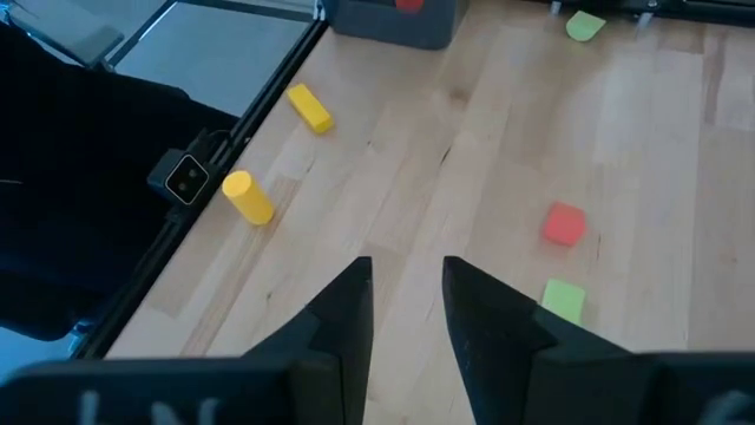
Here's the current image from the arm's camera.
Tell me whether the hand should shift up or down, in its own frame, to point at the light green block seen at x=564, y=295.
Move the gripper down.
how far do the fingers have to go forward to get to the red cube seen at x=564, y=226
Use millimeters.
226 millimeters ahead.
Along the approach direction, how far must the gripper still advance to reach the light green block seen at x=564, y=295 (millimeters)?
I'd say 184 millimeters.
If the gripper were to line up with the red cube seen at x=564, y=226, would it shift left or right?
Confirmed: right.
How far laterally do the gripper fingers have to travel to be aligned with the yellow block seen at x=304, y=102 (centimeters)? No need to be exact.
10 centimeters left.
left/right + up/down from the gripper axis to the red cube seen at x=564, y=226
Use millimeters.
The gripper should go 160 millimeters right and 79 millimeters down.
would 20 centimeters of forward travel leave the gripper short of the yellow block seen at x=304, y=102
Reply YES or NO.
YES.
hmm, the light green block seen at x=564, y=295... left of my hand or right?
Confirmed: right.
